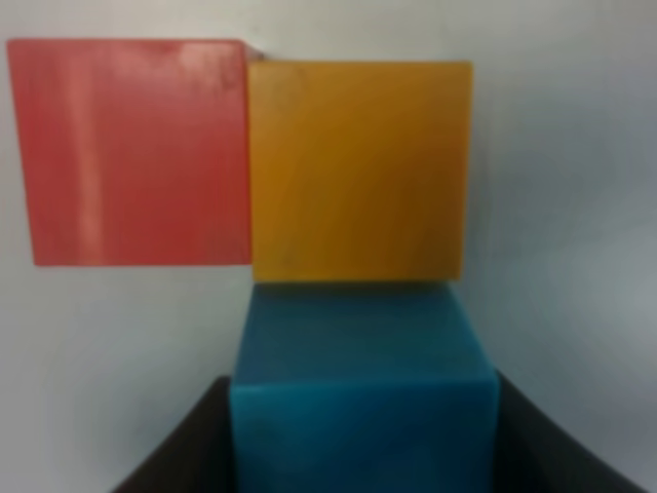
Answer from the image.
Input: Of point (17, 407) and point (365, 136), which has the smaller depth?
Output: Going with point (365, 136).
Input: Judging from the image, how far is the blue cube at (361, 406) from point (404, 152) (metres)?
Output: Estimated: 0.051 metres.
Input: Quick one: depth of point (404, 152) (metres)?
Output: The camera is 0.122 metres from point (404, 152).
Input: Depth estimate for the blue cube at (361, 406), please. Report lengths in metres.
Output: It's 0.096 metres away.
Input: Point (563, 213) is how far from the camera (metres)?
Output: That's 0.158 metres.
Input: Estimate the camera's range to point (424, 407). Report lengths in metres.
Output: I'd estimate 0.097 metres.
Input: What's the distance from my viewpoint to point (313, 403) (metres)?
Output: Roughly 0.096 metres from the viewpoint.
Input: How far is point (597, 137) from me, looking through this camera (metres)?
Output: Around 0.154 metres.
